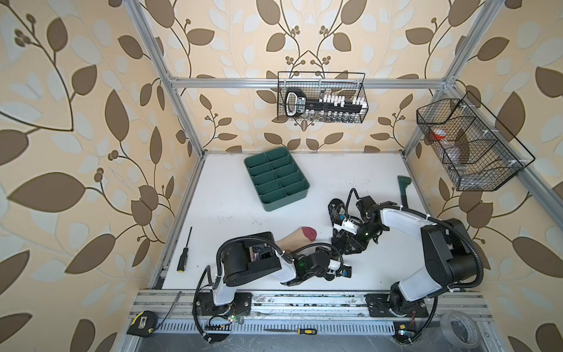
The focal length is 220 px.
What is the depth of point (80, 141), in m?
0.563
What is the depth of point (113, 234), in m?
0.671
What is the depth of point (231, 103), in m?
1.026
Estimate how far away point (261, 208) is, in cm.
98.2
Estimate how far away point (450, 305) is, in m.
0.756
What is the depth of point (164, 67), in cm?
88.8
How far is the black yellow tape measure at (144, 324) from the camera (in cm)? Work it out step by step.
Edges: (133, 319), (154, 329)
True span ≈ 7.5 cm
Span in pixels = √((154 - 133)² + (329 - 319)²) = 23 px
Depth = focal length × true span / span in pixels = 220 × 7.5 / 23 = 71.7 cm
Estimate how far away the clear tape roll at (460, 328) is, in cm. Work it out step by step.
Edges: (445, 336), (475, 321)
True span ≈ 10.9 cm
Span in pixels = √((475 - 445)² + (336 - 321)²) = 34 px
Depth = focal length × true span / span in pixels = 220 × 10.9 / 34 = 70.5 cm
